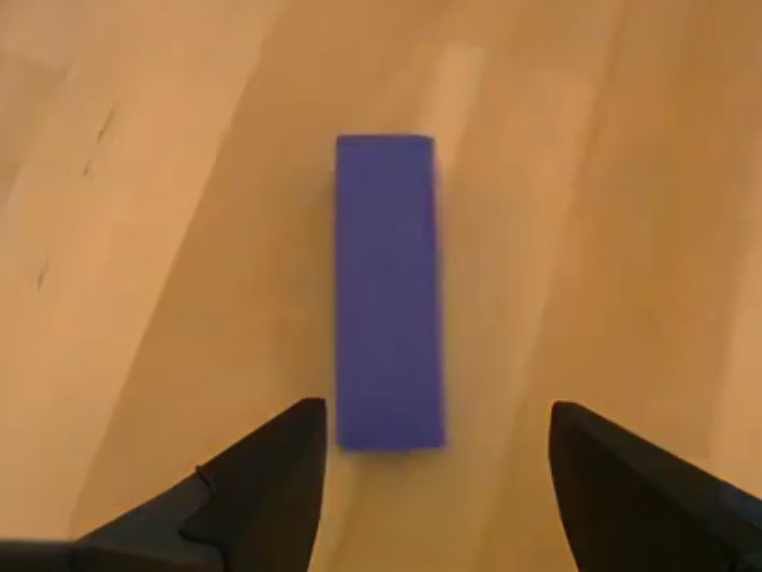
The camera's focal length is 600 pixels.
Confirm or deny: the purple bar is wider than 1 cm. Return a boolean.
True

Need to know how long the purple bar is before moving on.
7.4 cm.

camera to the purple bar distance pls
13.7 cm.

